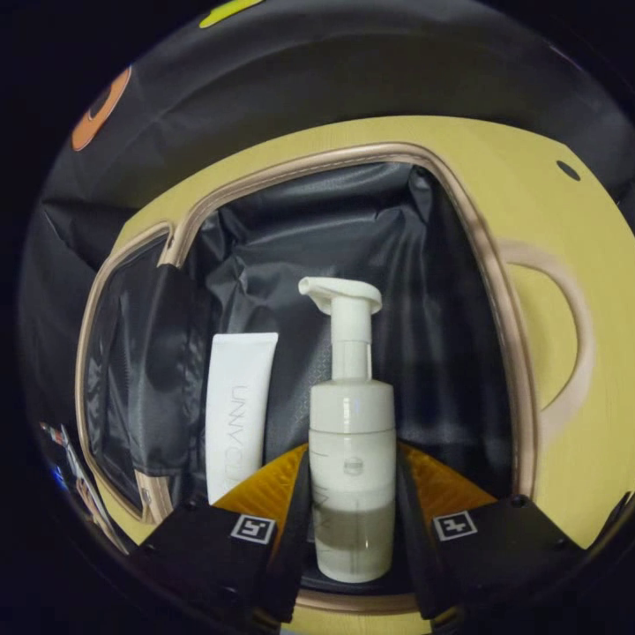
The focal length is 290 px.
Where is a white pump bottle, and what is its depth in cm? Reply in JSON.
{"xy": [353, 442], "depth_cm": 11.0}
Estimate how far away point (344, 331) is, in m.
0.130
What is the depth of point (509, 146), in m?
0.291
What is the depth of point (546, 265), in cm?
22.6
